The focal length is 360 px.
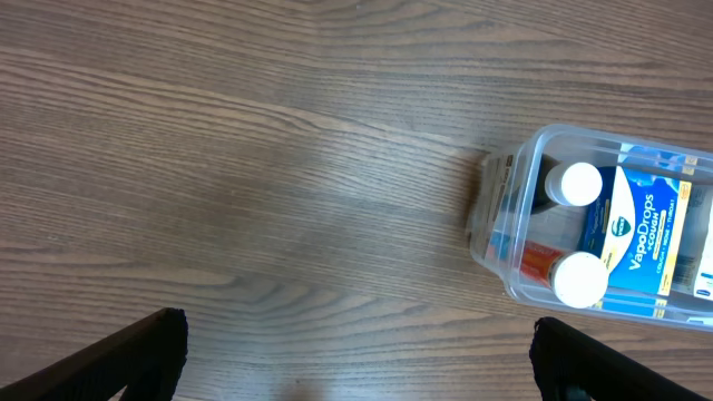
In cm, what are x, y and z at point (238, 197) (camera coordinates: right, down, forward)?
(-10.7, -0.4, 32.7)

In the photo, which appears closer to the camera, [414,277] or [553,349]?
[553,349]

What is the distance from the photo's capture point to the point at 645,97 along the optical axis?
369 millimetres

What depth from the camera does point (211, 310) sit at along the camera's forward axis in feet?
1.080

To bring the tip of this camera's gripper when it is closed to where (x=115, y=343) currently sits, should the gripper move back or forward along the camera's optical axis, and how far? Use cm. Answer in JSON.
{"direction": "back", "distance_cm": 2.5}

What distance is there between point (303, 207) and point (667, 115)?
1.269 ft

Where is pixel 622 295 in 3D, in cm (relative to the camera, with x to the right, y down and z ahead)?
(25.2, 9.0, 34.1)

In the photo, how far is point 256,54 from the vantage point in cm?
32.2

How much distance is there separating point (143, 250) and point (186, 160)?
88mm

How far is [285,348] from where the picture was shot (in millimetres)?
339

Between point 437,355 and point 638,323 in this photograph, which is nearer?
point 437,355

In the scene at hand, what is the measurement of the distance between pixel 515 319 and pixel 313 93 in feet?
0.977

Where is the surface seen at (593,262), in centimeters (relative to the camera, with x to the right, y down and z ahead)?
(14.2, 3.7, 21.7)

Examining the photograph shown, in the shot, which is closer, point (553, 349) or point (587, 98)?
point (553, 349)

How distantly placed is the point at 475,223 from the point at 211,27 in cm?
29.7

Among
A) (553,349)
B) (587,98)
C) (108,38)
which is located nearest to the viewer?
(553,349)

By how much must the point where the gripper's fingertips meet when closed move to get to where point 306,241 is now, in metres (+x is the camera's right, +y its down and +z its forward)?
(-0.046, 0.003, 0.241)

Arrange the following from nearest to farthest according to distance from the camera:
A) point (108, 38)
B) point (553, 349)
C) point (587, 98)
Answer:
1. point (553, 349)
2. point (108, 38)
3. point (587, 98)

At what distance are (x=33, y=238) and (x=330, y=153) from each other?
266 millimetres

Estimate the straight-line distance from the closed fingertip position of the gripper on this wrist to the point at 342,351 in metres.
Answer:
0.274

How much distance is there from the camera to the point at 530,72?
1.157ft

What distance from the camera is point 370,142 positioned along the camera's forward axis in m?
0.338

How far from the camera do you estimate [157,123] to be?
1.034 feet

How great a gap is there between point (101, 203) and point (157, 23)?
0.536 feet

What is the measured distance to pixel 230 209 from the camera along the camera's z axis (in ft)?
1.070

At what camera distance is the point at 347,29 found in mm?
330

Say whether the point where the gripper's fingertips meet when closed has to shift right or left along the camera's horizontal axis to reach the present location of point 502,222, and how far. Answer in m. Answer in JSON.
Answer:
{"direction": "right", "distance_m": 0.112}
